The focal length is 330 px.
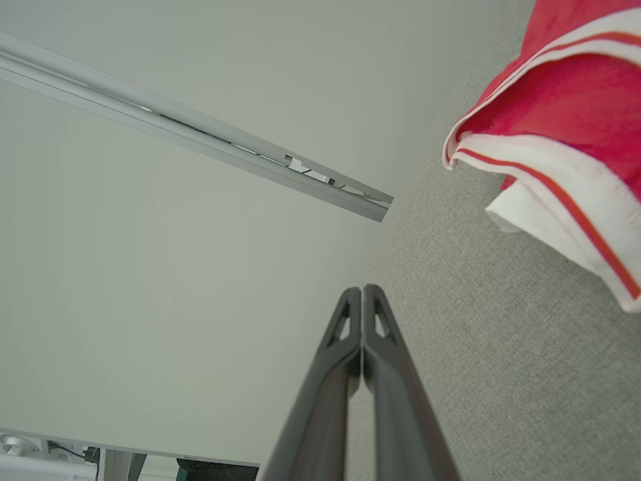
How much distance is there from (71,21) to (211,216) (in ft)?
1.254

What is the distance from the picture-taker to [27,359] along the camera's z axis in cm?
80.8

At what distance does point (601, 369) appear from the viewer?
116mm

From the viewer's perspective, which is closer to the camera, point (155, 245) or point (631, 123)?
point (631, 123)

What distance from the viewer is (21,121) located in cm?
65.0

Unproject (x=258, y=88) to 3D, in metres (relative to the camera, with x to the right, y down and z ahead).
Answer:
(-0.111, -0.274, 0.635)

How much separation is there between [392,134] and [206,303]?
560 mm

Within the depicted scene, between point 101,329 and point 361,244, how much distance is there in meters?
0.640

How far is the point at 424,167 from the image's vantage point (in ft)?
1.135

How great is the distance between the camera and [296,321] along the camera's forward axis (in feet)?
2.703

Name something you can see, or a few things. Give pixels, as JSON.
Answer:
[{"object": "red cloth", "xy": [599, 100]}]

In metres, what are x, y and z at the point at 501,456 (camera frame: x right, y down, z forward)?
(0.086, 0.103, 0.140)

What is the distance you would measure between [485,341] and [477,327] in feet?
0.034

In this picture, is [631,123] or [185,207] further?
[185,207]

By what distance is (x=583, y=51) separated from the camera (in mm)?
120

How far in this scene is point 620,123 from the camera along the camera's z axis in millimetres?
108

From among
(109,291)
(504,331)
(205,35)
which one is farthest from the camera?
(109,291)

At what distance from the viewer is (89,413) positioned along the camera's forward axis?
895 millimetres
